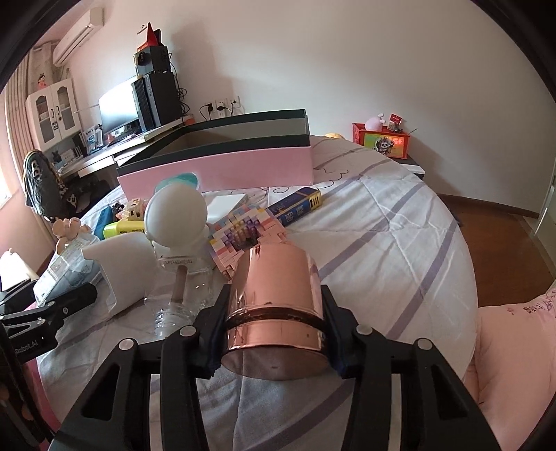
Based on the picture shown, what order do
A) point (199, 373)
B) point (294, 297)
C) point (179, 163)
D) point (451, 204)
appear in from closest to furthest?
point (199, 373)
point (294, 297)
point (179, 163)
point (451, 204)

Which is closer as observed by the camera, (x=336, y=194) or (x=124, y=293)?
(x=124, y=293)

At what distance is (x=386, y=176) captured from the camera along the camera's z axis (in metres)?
0.225

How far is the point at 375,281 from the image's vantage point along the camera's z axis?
0.121 m

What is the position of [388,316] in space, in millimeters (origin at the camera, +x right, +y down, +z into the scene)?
(64, 44, 101)

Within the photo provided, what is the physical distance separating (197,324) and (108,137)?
7.050 feet

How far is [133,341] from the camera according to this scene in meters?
0.063

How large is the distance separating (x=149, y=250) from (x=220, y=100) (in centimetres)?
140.2

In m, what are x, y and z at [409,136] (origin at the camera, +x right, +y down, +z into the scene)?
(0.767, -0.577, 0.936)

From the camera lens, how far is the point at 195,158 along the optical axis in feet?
0.724

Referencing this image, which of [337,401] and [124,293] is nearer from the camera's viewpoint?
[337,401]

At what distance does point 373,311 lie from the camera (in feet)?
0.347

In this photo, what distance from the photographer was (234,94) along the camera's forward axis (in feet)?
3.716

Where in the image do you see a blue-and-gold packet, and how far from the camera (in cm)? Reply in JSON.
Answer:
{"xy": [295, 206], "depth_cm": 17.6}

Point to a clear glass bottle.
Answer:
(184,291)

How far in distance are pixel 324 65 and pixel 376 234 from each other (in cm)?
130.4

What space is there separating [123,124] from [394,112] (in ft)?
6.277

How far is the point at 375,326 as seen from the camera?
99 millimetres

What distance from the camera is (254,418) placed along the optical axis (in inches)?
2.77

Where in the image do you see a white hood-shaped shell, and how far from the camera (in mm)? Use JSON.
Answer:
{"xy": [121, 264], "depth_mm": 114}

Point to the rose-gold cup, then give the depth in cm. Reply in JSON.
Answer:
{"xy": [276, 305], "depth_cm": 7.7}

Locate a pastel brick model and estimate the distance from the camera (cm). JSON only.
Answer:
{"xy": [243, 232], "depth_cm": 13.7}
